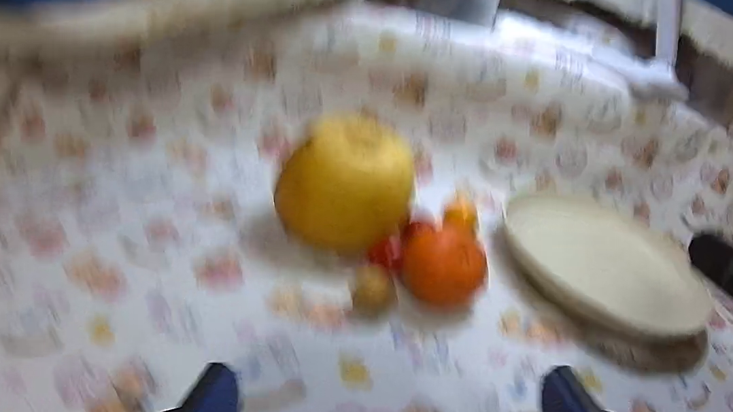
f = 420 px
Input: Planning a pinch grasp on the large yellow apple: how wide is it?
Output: Approximately 7.9 cm.
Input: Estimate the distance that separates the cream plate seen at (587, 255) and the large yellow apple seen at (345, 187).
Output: Approximately 21.5 cm.
